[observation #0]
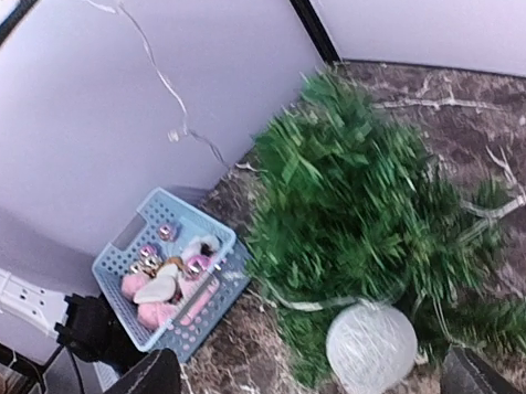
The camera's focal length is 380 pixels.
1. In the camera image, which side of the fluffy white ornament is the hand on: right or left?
Left
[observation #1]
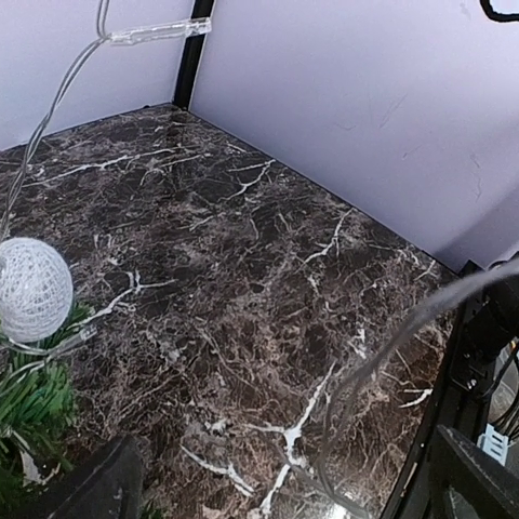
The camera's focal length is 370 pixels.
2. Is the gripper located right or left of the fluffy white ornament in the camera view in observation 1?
Right
